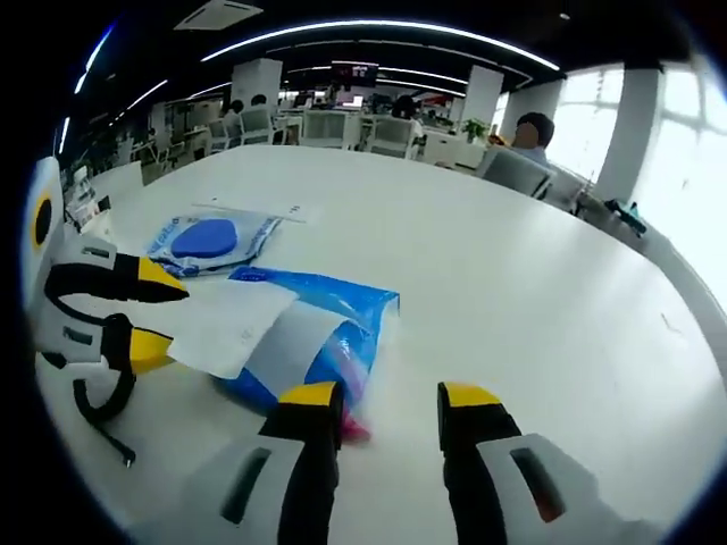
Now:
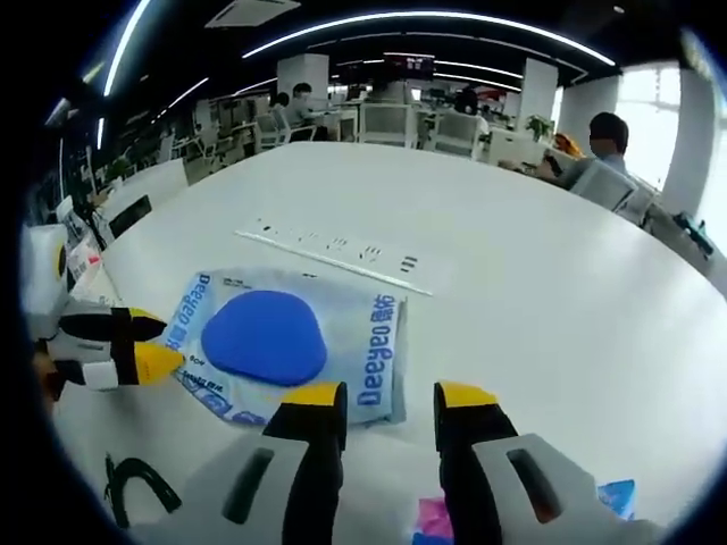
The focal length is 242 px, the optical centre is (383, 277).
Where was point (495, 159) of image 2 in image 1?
[432, 160]
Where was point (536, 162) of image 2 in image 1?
[473, 164]
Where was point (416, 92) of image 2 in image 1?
[358, 99]
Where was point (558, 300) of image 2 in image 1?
[400, 226]
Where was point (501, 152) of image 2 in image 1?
[436, 154]
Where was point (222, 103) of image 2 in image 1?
[176, 107]
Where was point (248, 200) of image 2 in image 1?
[201, 186]
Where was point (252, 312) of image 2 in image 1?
[201, 229]
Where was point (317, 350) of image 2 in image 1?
[231, 238]
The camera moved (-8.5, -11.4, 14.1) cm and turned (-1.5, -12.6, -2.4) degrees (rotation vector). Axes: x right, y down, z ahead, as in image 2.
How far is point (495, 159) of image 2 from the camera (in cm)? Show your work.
Same point in image 1: (432, 160)
Lens distortion: too large to triangulate
Depth ≈ 236.5 cm
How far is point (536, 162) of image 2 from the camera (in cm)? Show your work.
Same point in image 1: (473, 164)
Lens distortion: too large to triangulate
Depth ≈ 218.9 cm
